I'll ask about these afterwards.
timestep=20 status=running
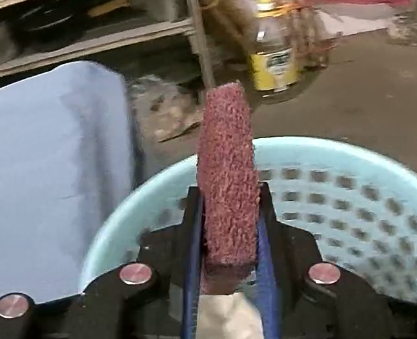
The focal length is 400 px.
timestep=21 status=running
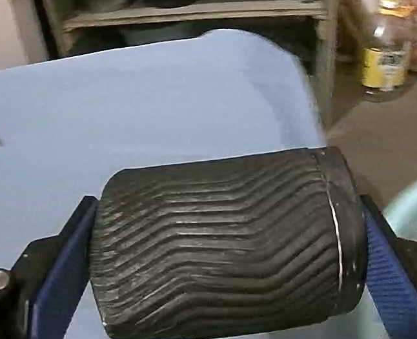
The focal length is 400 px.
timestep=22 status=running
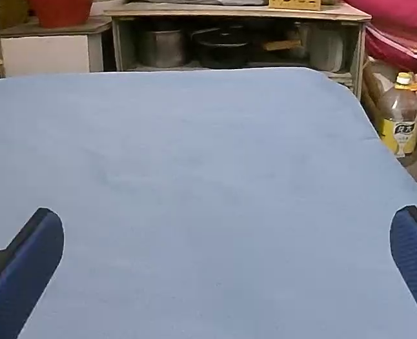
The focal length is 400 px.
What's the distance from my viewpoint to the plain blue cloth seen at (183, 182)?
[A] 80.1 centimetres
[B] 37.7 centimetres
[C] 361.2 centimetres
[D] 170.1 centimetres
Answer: B
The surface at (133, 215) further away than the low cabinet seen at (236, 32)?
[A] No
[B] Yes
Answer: A
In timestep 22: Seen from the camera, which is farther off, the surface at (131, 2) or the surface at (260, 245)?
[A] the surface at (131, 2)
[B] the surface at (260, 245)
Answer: A
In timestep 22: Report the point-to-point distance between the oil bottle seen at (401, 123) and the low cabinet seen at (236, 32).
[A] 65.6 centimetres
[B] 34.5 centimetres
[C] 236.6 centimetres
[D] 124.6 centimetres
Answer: A
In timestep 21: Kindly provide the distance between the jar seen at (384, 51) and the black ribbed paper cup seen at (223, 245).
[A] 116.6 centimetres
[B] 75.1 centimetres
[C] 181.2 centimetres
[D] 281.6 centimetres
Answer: A
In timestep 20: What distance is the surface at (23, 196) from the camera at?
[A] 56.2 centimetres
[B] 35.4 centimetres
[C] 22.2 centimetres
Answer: B
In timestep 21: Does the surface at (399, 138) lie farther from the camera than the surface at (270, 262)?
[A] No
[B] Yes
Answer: B
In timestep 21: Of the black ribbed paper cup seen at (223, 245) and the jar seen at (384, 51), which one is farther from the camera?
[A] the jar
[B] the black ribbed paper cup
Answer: A
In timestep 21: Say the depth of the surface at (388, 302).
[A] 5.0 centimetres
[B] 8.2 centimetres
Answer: B
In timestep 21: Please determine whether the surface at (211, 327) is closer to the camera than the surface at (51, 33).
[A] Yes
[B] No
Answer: A
